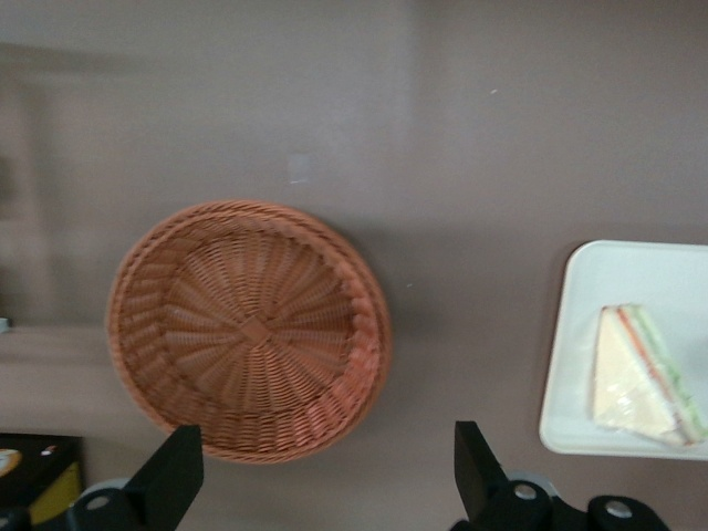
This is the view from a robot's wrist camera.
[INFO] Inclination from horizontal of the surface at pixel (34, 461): 87°
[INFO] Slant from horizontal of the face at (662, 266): 1°
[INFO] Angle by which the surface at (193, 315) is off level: 4°
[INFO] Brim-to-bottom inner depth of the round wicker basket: 50 mm
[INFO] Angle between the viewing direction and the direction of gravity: 12°
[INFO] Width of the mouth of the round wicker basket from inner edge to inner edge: 275 mm
